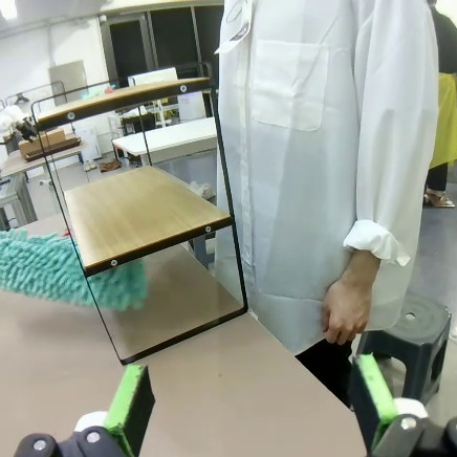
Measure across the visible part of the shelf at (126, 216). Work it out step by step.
Real span ≈ 20.1 cm
Edge pixels: (75, 234), (193, 193)
Span in pixels = √((193 - 75)² + (234 - 193)²) = 125 px
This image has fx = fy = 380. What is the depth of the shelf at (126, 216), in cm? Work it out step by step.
Distance from the camera = focal length · real span / span in pixels = 380 · 20.1 / 125 = 61.1 cm
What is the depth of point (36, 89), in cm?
491.7
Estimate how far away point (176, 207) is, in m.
0.566
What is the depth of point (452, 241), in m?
2.163
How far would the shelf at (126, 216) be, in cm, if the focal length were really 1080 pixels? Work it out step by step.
Distance from the camera = focal length · real span / span in pixels = 1080 · 20.1 / 125 = 173.7 cm
